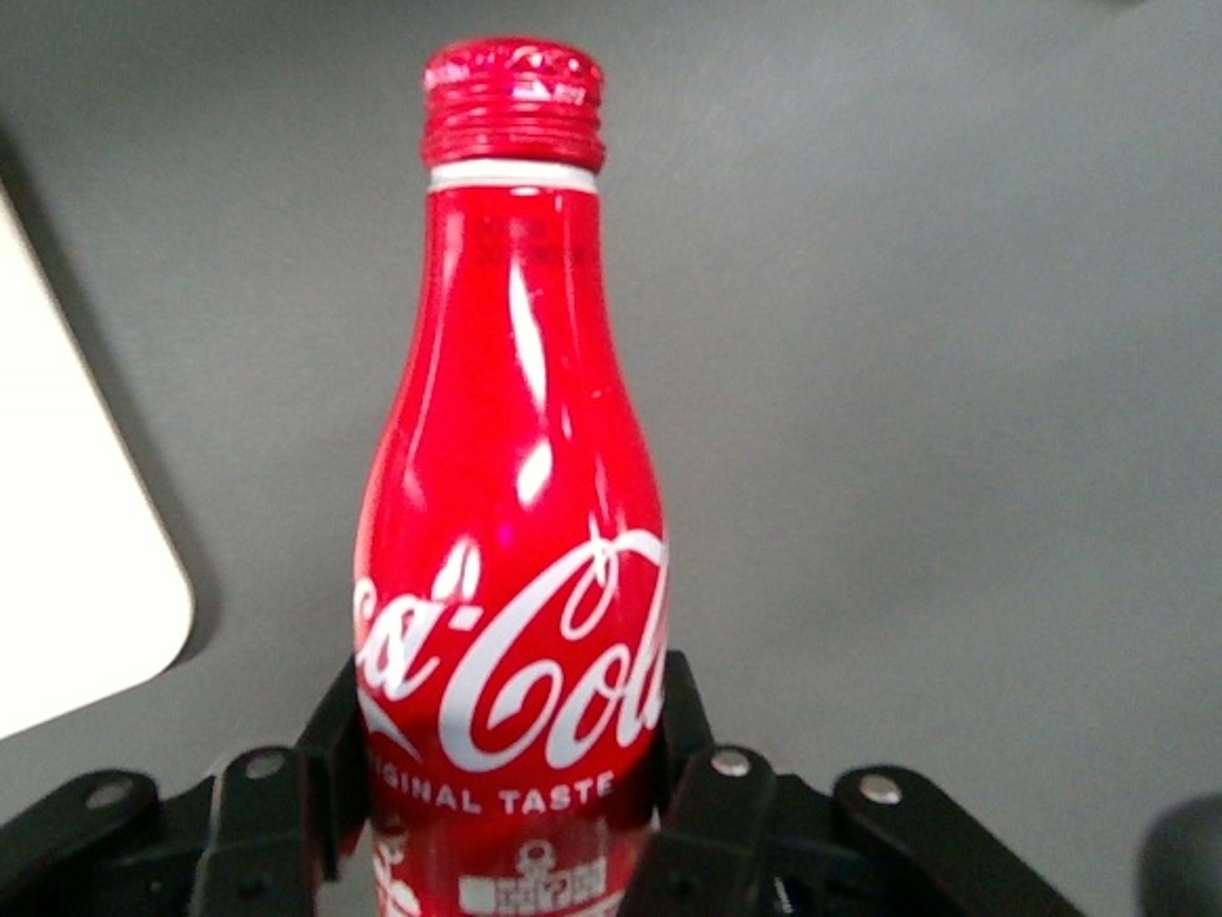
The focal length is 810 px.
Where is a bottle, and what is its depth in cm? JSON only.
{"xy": [510, 592], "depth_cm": 10.9}
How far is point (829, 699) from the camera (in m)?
0.376
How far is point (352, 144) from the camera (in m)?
0.339
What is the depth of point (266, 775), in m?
0.105
